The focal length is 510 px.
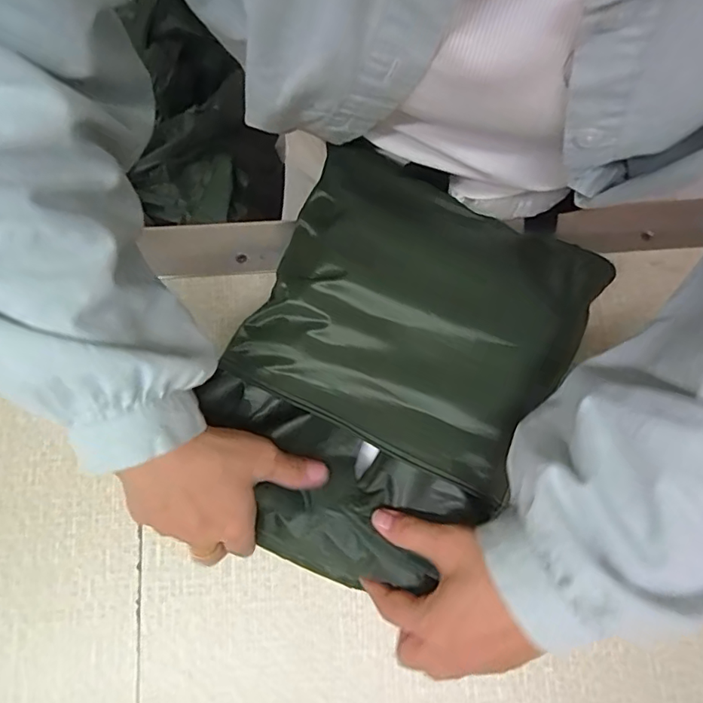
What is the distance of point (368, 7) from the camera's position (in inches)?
7.85

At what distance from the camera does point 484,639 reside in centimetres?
27.0

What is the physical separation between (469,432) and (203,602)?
241 millimetres

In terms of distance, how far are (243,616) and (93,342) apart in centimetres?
26.2

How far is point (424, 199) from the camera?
38.7 cm

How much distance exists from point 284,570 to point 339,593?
4.5cm

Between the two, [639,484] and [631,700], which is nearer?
[639,484]

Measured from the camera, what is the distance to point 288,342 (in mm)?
331

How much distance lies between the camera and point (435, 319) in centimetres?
33.6

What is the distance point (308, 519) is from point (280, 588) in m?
0.094

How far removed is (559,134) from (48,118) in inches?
8.57

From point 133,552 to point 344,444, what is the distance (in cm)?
18.9

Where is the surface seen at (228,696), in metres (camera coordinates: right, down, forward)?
(-0.090, 0.255, 0.378)

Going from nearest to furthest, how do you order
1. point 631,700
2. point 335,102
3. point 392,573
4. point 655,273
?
point 335,102
point 392,573
point 631,700
point 655,273

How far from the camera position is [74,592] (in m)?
0.389

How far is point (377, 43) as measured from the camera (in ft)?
0.696

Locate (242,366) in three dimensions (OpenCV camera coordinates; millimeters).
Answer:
(-71, 10, 336)

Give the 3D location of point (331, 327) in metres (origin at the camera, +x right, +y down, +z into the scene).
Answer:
(-0.013, -0.016, 0.333)

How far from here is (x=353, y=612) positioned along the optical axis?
0.387m

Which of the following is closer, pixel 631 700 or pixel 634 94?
pixel 634 94

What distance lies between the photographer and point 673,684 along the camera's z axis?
0.378 metres

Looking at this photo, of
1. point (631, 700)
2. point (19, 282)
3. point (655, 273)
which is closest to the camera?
point (19, 282)

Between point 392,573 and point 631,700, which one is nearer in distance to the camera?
point 392,573
